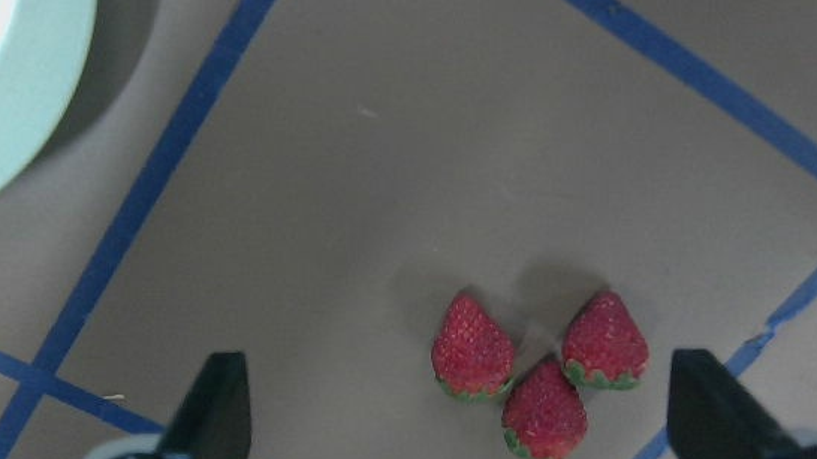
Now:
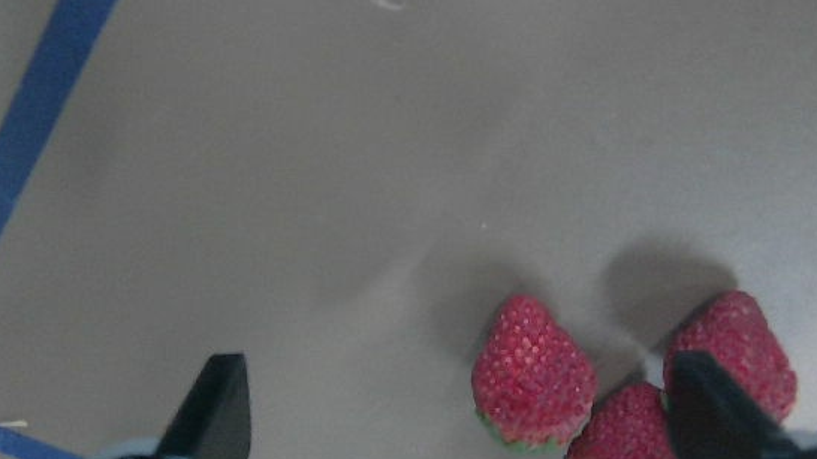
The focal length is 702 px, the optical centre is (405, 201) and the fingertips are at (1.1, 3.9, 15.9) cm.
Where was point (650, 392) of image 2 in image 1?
[556, 365]
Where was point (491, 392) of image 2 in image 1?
[442, 358]
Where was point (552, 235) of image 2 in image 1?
[481, 255]
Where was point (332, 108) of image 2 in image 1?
[336, 174]
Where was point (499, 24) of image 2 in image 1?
[437, 123]
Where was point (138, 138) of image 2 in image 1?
[214, 195]
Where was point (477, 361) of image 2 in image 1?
[434, 340]
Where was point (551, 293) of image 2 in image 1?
[483, 295]
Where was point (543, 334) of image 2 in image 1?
[476, 319]
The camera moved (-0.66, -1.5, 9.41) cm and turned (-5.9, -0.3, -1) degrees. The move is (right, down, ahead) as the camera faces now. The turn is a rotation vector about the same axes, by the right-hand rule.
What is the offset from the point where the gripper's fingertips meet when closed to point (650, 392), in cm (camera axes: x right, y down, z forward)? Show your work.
In image 1: (556, 365)
Lens distortion: small
With the camera's turn undone = (556, 365) rotated by (5.9, 0.3, 1) degrees = (555, 293)
Parallax in y = 293 - 392 = -99 px
Pixels from centre = 293 - 201 = 92 px
Depth = (focal length * move down - pixels from centre * move ahead) / parallax = (702 * (-1.5) - 92 * 9.41) / (-99) = (-1053 - 865.72) / (-99) = -1918.72 / (-99) = 19.4 cm
Right of the camera = (x - centre x) * depth / focal length = (650 - 405) * 19.4 / 702 = 6.8 cm
Down from the camera = (y - centre y) * depth / focal length = (392 - 201) * 19.4 / 702 = 5.3 cm
Offset = (right, down, depth) - fingertips = (6.8, 5.3, 19.4) - (1.1, 3.9, 15.9) = (5.7, 1.4, 3.5) cm
Would the fingertips close on that exact spot? no
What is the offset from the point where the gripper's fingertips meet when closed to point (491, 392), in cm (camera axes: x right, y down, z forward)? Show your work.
In image 1: (442, 358)
Lens distortion: small
With the camera's turn undone = (442, 358) rotated by (5.9, 0.3, 1) degrees = (443, 284)
Parallax in y = 284 - 392 = -108 px
Pixels from centre = 284 - 201 = 83 px
Depth = (focal length * move down - pixels from centre * move ahead) / parallax = (702 * (-1.5) - 83 * 9.41) / (-108) = (-1053 - 781.03) / (-108) = -1834.03 / (-108) = 17.0 cm
Right of the camera = (x - centre x) * depth / focal length = (491 - 405) * 17.0 / 702 = 2.1 cm
Down from the camera = (y - centre y) * depth / focal length = (392 - 201) * 17.0 / 702 = 4.6 cm
Offset = (right, down, depth) - fingertips = (2.1, 4.6, 17.0) - (1.1, 3.9, 15.9) = (1.0, 0.7, 1.1) cm
Would the fingertips close on that exact spot? maybe
